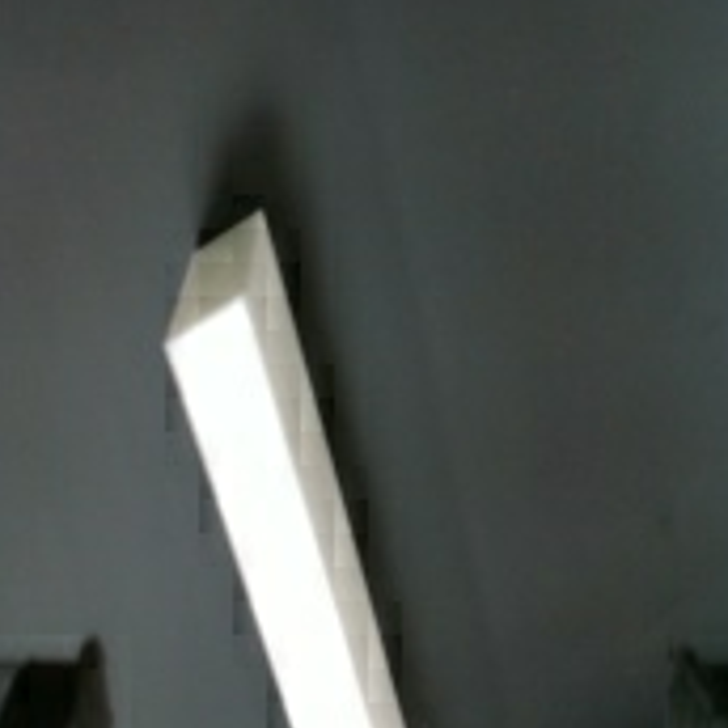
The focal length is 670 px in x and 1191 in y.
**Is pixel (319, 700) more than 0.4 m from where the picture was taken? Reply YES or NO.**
NO.

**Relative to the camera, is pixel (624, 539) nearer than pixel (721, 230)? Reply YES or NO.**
NO.

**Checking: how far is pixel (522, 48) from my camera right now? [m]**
About 0.165 m.

